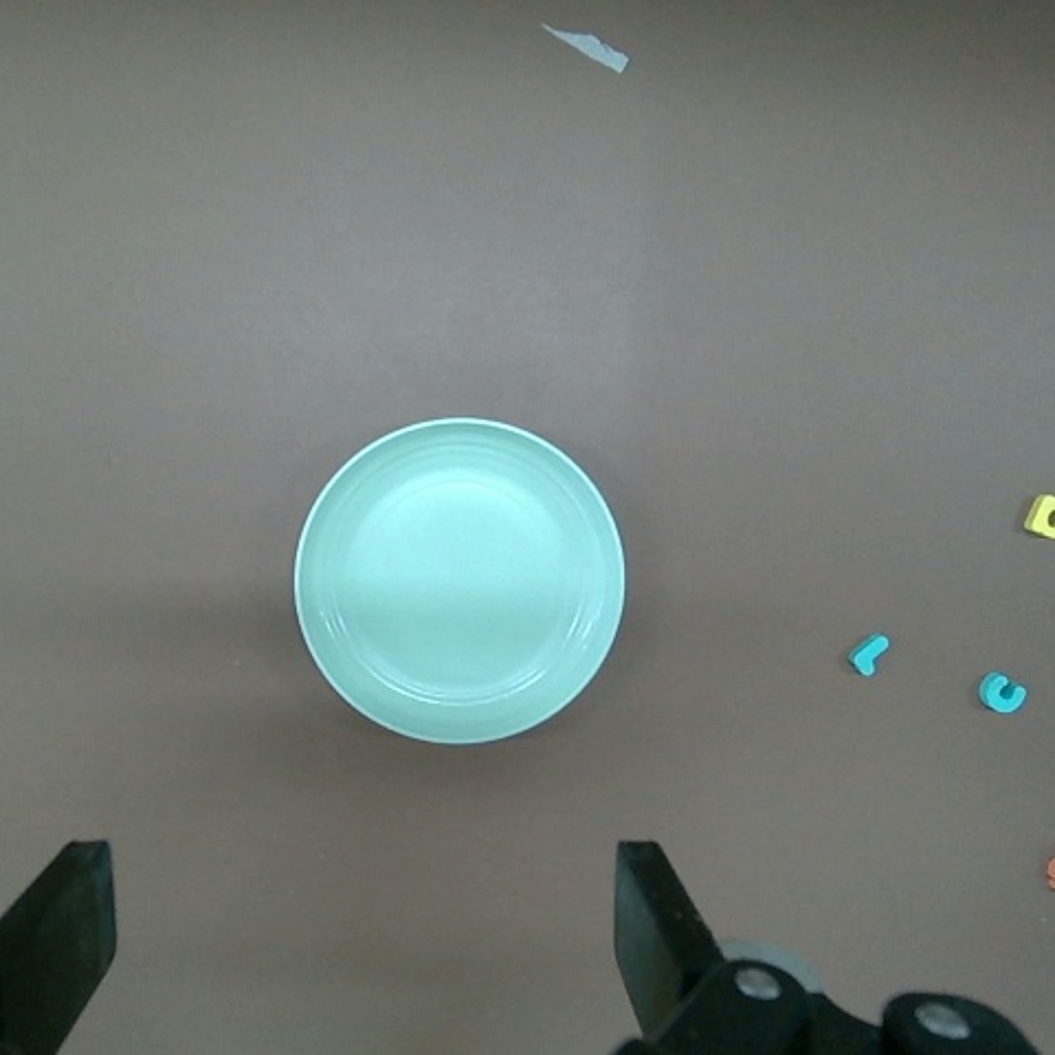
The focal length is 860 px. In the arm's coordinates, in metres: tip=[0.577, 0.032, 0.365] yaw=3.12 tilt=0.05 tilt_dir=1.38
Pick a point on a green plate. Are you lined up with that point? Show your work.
Green plate: at (460, 554)
Spot straight below the gripper: (408, 557)
Offset right in the image ≈ 0.032 m
Offset up in the image ≈ 0.001 m
Image right, in the arm's axes = (cos(yaw), sin(yaw)) = (cos(3.12), sin(3.12)) = (-1.000, 0.022)
Image up, in the arm's axes = (-sin(yaw), cos(yaw)) = (-0.022, -1.000)
Move = offset right * image right + offset up * image up = 0.032 * (-1.000, 0.022) + 0.001 * (-0.022, -1.000) = (-0.032, 0.000) m
New position = tip + move = (0.577, 0.032) + (-0.032, 0.000) = (0.545, 0.032) m
Distance to move = sqrt((-0.032)^2 + 0.000^2) = 0.032 m
Lined up (within 0.02 m)? 0.032 >= 0.02, so no
